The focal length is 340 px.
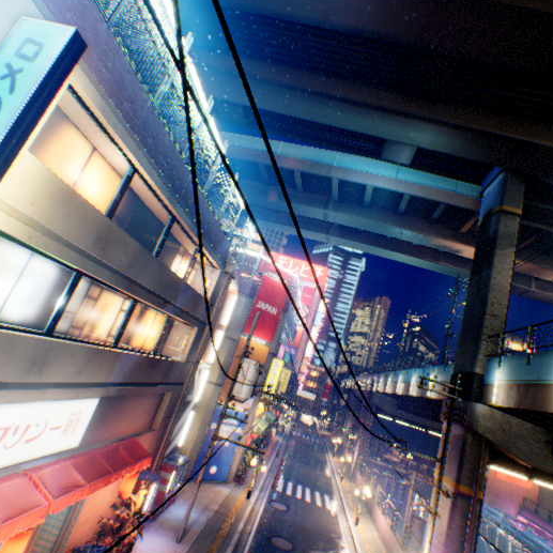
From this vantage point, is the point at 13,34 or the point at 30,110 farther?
the point at 13,34

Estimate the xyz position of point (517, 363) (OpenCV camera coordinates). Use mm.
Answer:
(11663, 4195, 15686)

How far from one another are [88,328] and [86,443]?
11.6 feet

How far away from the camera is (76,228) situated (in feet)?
25.2

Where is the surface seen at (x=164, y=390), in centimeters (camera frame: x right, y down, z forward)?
(-465, 481, 1476)

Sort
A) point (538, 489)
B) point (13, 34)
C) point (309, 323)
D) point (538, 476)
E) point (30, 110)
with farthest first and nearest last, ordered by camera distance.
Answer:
point (309, 323) → point (538, 489) → point (538, 476) → point (13, 34) → point (30, 110)

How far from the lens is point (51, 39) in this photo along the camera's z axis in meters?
5.30

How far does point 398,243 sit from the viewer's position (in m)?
36.0

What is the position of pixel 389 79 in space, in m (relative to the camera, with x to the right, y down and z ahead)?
(6.96, -11.97, 20.38)

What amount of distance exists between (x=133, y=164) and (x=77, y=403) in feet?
21.9

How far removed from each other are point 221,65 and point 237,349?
729 inches

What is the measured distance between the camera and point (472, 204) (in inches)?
1070

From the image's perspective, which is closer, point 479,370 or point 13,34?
point 13,34

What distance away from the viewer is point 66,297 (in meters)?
8.28

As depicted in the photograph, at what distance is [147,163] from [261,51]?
17.1 meters

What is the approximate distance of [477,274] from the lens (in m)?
21.7

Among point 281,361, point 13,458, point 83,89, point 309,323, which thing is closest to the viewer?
point 83,89

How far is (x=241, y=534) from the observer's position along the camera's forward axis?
16855mm

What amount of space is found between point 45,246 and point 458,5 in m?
18.0

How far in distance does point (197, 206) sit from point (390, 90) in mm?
22022

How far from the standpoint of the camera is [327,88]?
69.9 feet

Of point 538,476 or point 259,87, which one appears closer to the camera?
point 538,476

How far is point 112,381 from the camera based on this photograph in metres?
10.8
